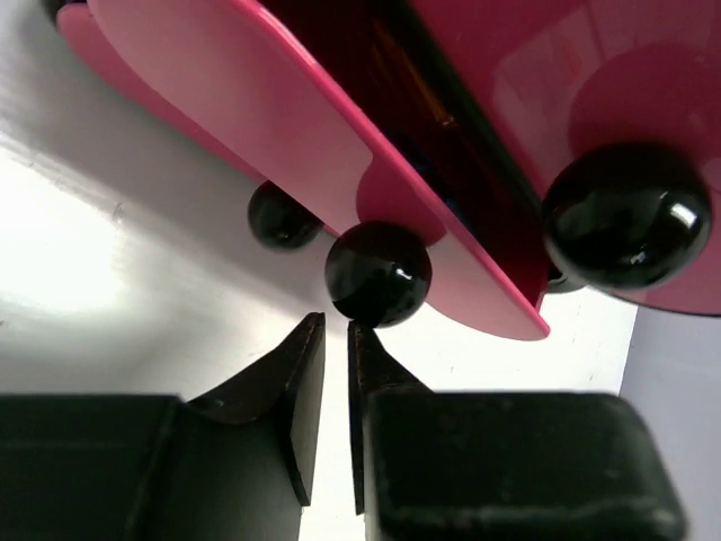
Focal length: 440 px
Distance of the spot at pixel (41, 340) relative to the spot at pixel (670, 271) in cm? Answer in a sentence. The estimated distance from the spot at pixel (41, 340) to the spot at pixel (670, 271) is 19 centimeters.
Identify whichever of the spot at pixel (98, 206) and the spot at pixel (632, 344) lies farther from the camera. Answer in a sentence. Between the spot at pixel (98, 206) and the spot at pixel (632, 344), the greater distance from the camera belongs to the spot at pixel (632, 344).
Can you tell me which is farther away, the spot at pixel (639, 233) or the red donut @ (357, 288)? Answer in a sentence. This image doesn't seem to have a red donut in it.
